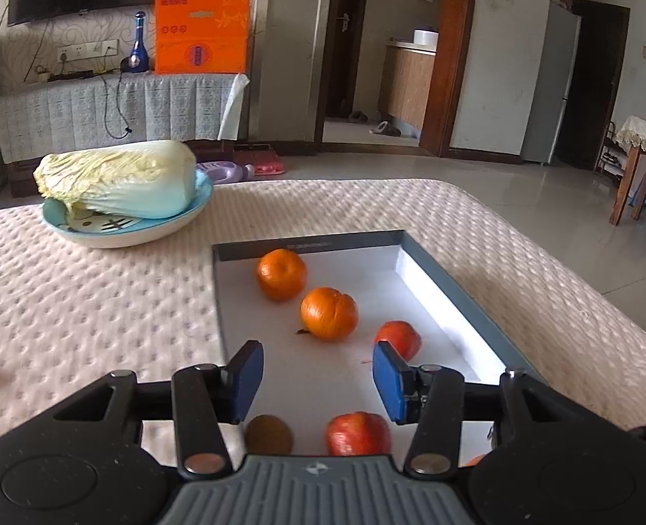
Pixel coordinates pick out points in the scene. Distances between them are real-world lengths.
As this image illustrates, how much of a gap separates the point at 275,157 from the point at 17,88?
4.881 feet

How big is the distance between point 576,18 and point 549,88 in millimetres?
786

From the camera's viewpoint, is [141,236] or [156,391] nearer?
[156,391]

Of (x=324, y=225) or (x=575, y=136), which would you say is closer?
(x=324, y=225)

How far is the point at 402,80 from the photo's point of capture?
9.946 ft

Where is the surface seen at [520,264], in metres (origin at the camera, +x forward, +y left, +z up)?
(0.404, -0.230, -0.002)

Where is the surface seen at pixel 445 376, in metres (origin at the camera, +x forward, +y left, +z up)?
(0.100, -0.034, -0.032)

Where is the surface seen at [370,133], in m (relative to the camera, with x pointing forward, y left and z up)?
(2.937, -0.384, 1.034)

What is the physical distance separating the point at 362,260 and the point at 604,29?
4.44m

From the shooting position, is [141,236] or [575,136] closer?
[141,236]

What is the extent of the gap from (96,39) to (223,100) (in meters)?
0.86

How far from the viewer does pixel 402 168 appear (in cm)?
231.2

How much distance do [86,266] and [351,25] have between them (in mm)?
3448

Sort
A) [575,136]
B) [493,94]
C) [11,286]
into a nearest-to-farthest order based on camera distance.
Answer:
[11,286]
[493,94]
[575,136]

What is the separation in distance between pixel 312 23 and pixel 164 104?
0.95 meters

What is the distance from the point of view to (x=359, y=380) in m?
0.24

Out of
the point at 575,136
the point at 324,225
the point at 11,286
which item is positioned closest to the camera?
the point at 11,286

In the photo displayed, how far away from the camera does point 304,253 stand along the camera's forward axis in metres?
0.32

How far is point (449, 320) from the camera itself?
0.28 m

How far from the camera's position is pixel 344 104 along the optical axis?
10.962 ft

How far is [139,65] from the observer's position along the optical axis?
1.51m

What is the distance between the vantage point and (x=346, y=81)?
3237 millimetres

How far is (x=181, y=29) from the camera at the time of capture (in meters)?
1.29
